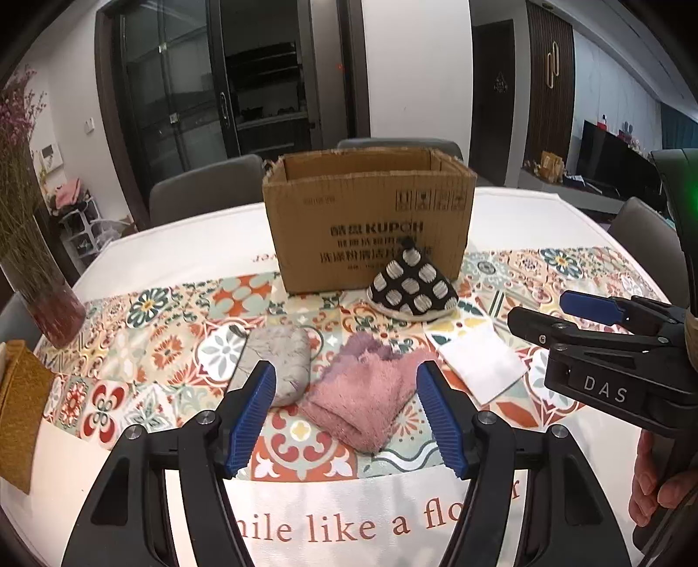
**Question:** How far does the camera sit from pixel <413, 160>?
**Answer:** About 0.359 m.

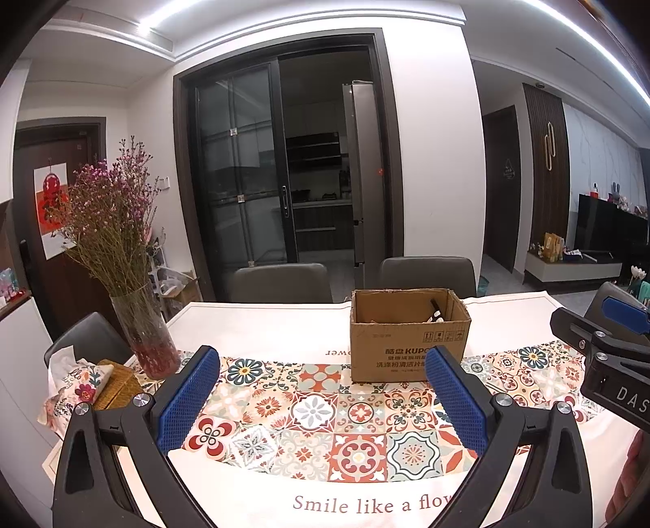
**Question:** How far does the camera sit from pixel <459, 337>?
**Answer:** About 0.407 m.

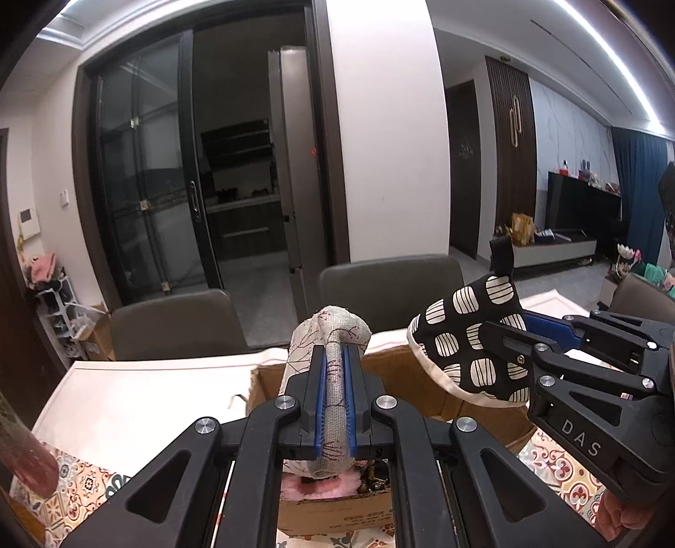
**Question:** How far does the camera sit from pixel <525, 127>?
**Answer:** About 1.723 m.

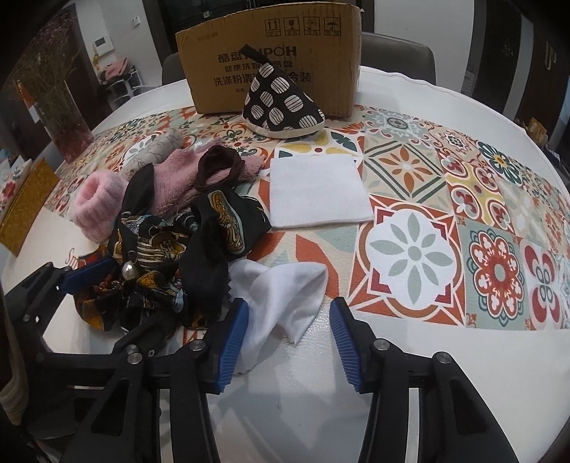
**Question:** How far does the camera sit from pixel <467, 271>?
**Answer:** About 0.124 m.

